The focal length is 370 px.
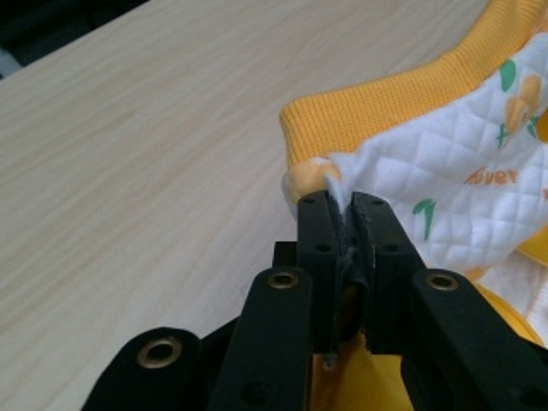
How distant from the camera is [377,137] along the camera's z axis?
96mm

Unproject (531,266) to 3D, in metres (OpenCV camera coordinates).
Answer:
(0.142, 0.034, 0.191)

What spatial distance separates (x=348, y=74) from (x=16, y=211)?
0.246m

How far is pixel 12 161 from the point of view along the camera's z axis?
10.62 inches

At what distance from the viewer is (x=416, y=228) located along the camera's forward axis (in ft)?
0.350

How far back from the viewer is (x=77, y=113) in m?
0.290

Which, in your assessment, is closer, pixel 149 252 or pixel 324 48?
pixel 149 252

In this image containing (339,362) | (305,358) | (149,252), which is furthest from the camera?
(149,252)

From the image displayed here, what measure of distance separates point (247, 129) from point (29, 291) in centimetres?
16.1

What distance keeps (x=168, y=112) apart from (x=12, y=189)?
112 mm

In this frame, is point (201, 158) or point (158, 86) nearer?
point (201, 158)

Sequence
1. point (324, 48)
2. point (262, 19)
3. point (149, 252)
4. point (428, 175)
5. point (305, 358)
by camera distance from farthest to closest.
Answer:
point (262, 19) → point (324, 48) → point (149, 252) → point (428, 175) → point (305, 358)

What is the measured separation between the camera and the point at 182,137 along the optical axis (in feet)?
0.876

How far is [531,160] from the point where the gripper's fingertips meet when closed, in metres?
0.081

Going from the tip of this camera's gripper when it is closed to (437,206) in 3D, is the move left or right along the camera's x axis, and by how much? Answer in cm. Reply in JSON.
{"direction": "right", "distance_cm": 3.0}

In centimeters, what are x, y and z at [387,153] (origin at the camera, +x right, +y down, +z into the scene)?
(3.0, -1.4, 9.6)

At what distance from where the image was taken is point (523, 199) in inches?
4.85

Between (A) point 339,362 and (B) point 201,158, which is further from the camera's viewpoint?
(B) point 201,158

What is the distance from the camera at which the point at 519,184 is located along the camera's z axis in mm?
125

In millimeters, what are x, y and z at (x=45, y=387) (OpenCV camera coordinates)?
(-109, 88, 189)

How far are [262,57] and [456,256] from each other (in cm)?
24.7

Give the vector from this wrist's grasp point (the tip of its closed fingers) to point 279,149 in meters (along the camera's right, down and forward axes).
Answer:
(-0.016, -0.045, 0.141)

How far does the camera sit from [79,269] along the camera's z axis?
0.220 meters

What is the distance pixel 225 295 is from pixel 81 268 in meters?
0.085

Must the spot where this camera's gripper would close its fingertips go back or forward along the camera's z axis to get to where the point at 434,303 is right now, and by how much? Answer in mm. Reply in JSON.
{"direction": "back", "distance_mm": 50}

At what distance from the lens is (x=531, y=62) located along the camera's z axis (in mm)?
110

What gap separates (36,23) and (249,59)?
5.102ft
